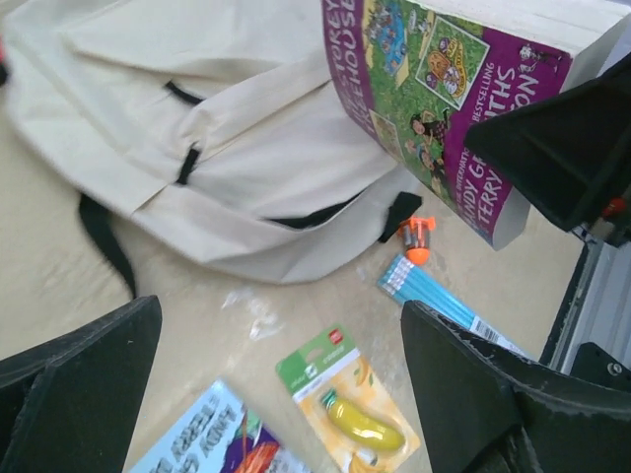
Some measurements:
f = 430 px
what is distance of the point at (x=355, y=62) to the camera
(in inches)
12.5 inches
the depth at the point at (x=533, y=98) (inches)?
8.3 inches
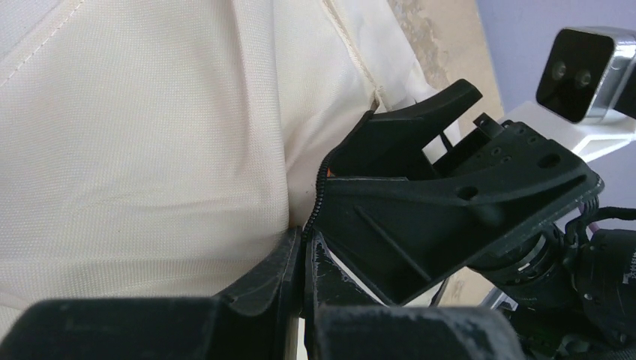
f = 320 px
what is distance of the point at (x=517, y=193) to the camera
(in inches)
5.1 inches
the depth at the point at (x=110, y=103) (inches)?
5.1 inches
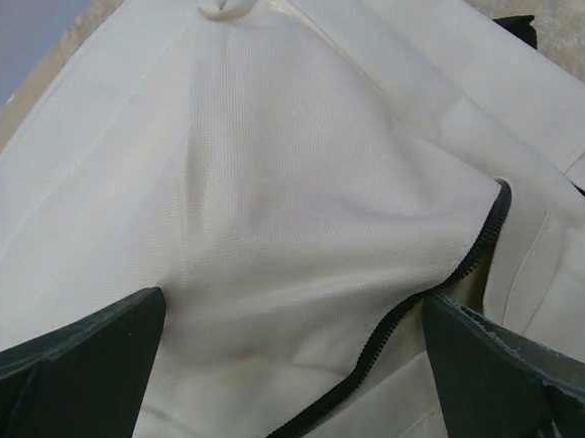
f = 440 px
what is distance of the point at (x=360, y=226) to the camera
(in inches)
5.9 inches
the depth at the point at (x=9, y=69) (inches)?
15.3 inches
